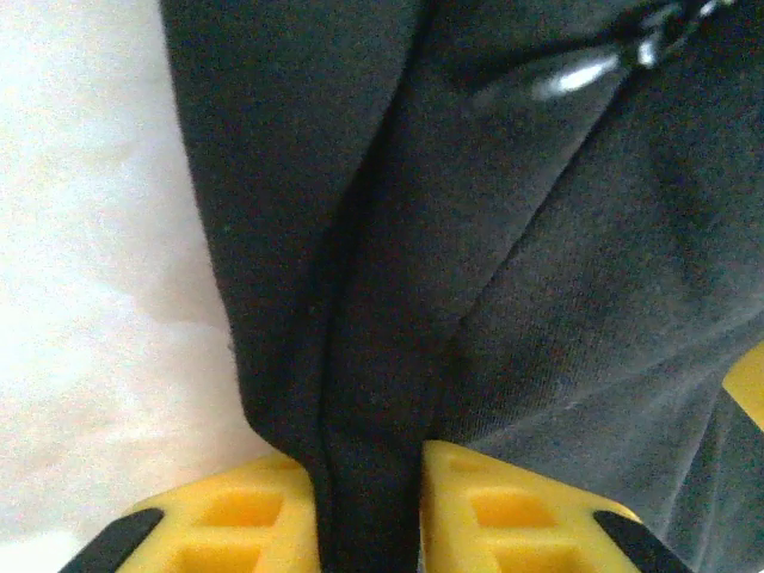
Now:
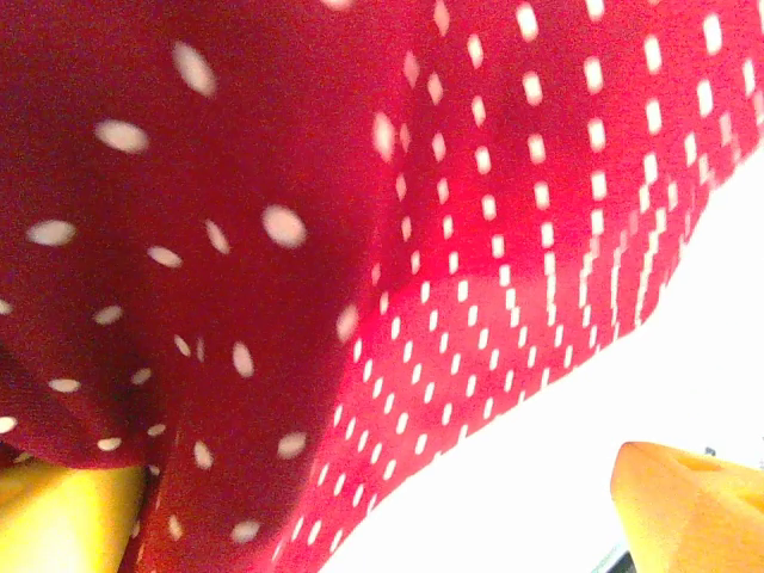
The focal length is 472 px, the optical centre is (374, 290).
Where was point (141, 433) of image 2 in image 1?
moved
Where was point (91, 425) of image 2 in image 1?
moved
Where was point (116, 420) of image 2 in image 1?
moved
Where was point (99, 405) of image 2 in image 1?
moved
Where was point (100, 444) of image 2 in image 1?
moved
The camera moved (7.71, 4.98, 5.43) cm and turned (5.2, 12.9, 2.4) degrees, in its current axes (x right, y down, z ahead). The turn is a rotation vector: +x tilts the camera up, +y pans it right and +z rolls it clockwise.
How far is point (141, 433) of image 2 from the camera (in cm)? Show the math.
Match in image 1: it moved, so can't triangulate
Depth ≈ 8.9 cm
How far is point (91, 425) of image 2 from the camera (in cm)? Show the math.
Match in image 1: it moved, so can't triangulate
Depth ≈ 8.0 cm
